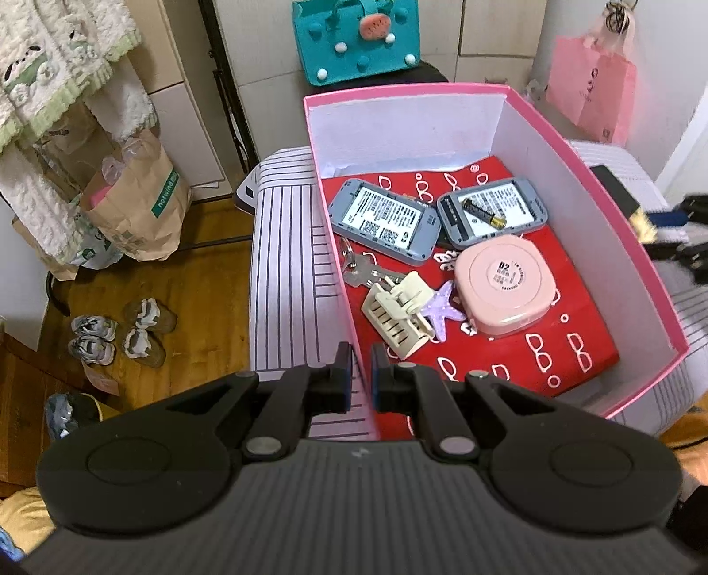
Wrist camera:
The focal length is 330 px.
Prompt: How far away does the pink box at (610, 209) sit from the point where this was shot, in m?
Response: 0.188 m

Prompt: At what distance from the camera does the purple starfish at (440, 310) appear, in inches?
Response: 9.3 in

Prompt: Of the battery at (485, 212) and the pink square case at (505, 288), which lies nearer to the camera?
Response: the pink square case

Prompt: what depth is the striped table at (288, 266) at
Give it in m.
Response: 0.288 m

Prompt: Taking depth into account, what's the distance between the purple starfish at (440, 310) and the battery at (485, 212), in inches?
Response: 3.9 in

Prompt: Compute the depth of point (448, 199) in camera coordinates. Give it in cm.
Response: 28.5 cm

